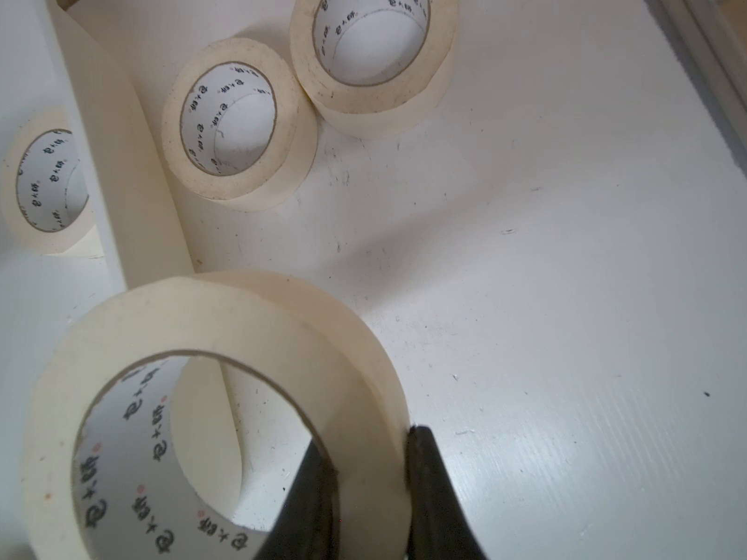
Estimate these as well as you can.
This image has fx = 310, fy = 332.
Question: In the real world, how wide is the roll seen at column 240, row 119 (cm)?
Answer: Approximately 11.9 centimetres

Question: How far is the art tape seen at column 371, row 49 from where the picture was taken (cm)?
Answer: Approximately 24.9 centimetres

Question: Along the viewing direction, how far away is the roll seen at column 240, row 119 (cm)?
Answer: Approximately 27.0 centimetres

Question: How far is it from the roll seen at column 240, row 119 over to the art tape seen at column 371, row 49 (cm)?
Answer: Approximately 12.1 centimetres

